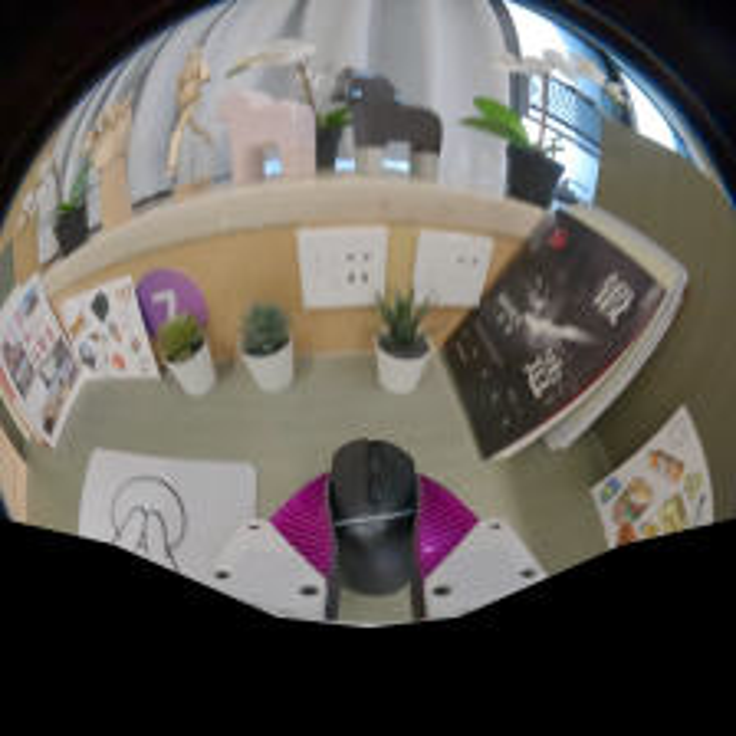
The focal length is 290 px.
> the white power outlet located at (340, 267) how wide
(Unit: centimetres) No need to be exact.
8 cm
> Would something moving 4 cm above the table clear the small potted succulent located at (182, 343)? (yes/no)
No
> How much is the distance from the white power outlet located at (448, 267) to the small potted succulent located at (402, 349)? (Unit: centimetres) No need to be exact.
10 cm
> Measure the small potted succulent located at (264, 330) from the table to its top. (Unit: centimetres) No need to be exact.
9 cm
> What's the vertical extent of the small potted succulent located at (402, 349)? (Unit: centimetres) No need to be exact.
10 cm
